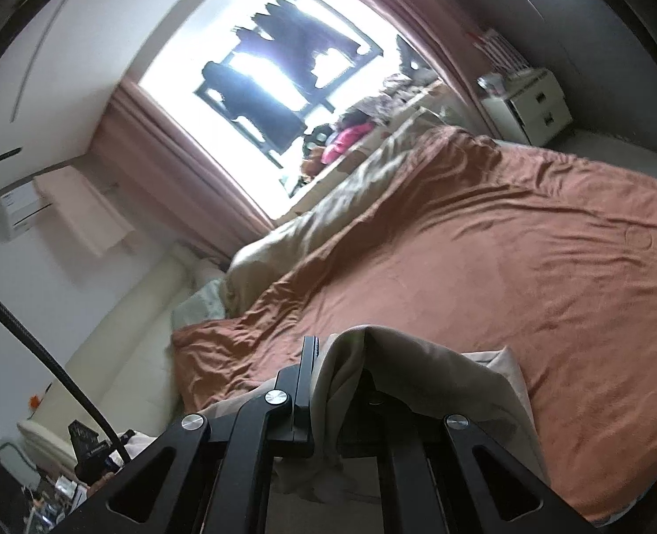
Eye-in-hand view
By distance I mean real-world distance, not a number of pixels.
* **distance from the point at x=508, y=180 to the point at x=228, y=288:** 125.9cm.
* **distance from the point at x=457, y=82 to the point at x=218, y=356:** 182.9cm.
* **distance from the point at x=190, y=426 to the point at x=307, y=327:** 72.3cm.
* **proximity winner the point at x=508, y=180 vs the point at x=190, y=426:** The point at x=190, y=426.
* **the point at x=228, y=288 camera depth:** 133.0cm.
* **the point at x=496, y=89 distance from lens:** 98.4cm.
* **depth to the point at x=457, y=82:** 118.2cm.
